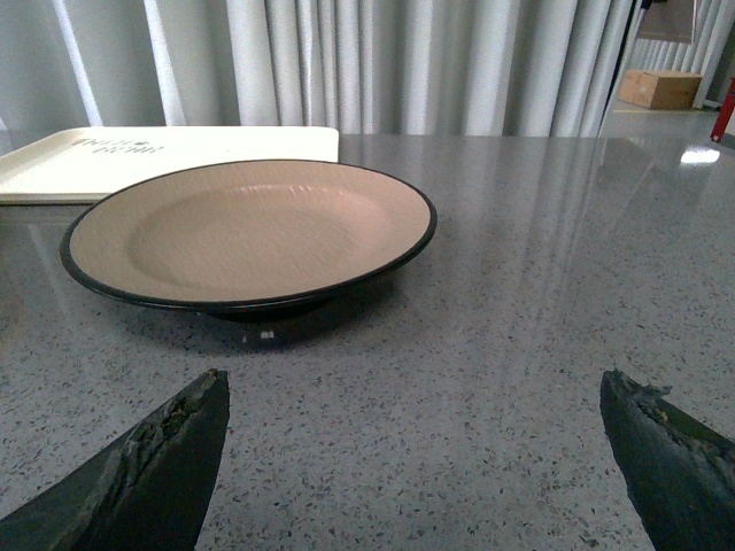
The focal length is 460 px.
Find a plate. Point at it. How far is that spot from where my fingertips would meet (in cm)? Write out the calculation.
Where the fingertips would meet: pixel (403, 383), depth ≈ 10.0 cm
Plate: pixel (248, 230), depth ≈ 33.0 cm
Forward = object depth - fingertip depth = 33.0 - 10.0 = 23.0 cm
Right of the fingertips ≈ -9.4 cm
Down from the fingertips ≈ -5.9 cm
Total distance = √(forward² + right² + down²) = √(23.0² + (-9.4)² + (-5.9)²) = 25.5 cm
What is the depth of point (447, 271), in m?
0.327
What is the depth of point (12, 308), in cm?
27.9
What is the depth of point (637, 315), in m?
0.283
